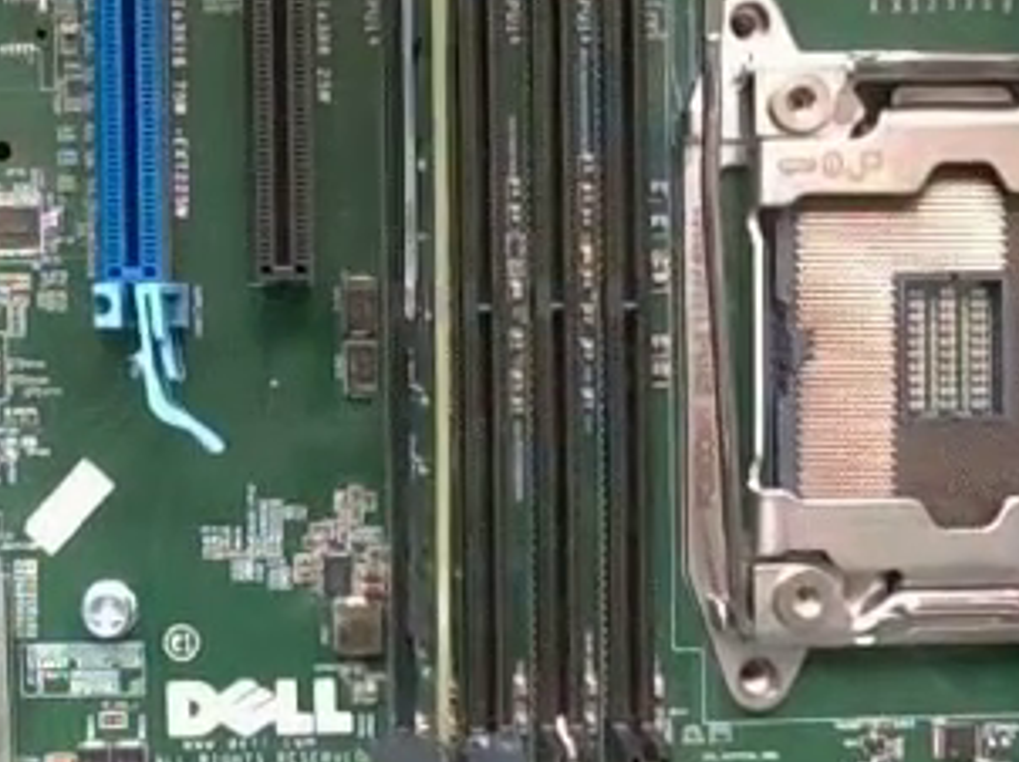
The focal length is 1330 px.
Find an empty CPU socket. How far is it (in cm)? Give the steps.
Pixel: (949, 345)
Endpoints: (945, 51), (956, 641)
Apparent size = sqrt((956 - 945)^2 + (641 - 51)^2) = 590 px
Actual size: about 8.3 cm
Depth = focal length * actual size / apparent size = 1330 * 8.3 / 590 = 18.7 cm
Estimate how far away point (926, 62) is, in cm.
18.6
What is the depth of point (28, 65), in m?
0.188
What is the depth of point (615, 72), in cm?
18.6
